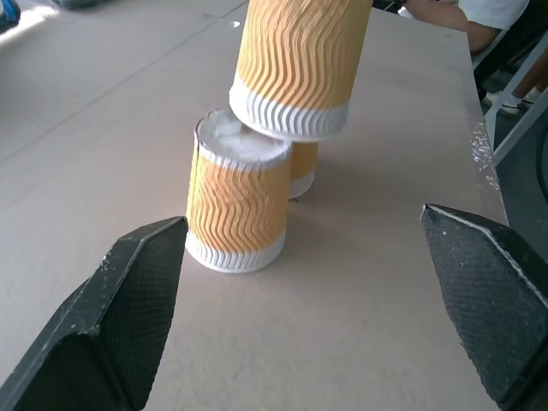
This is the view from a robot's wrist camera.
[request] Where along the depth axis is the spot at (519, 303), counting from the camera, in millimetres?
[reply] It's about 61 millimetres away.
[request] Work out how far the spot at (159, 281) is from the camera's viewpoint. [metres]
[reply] That's 0.080 metres.
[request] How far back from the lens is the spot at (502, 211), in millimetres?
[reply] 293 millimetres from the camera.
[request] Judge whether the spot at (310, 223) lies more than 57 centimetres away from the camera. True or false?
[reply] False.
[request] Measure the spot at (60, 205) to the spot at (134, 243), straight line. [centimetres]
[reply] That's roughly 19.8 centimetres.
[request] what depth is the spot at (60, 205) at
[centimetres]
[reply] 23.1 centimetres.
